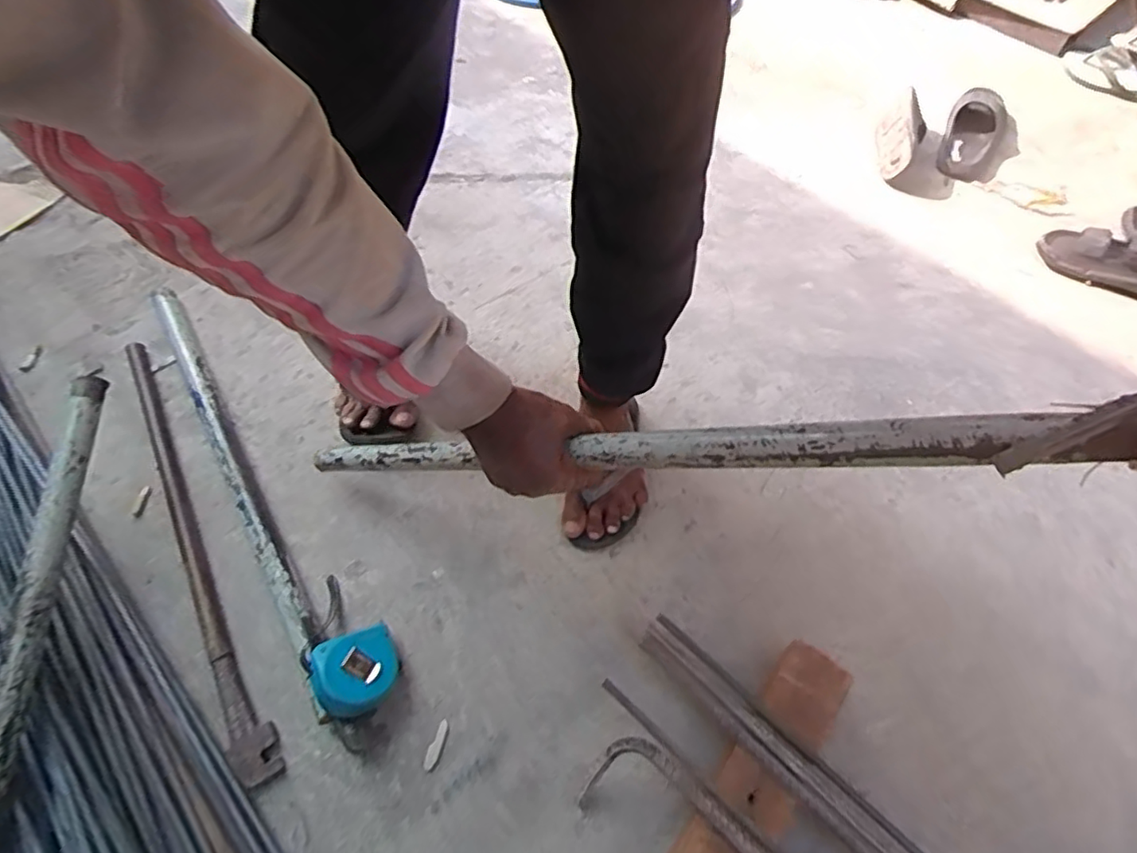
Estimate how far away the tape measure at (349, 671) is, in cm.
62.4
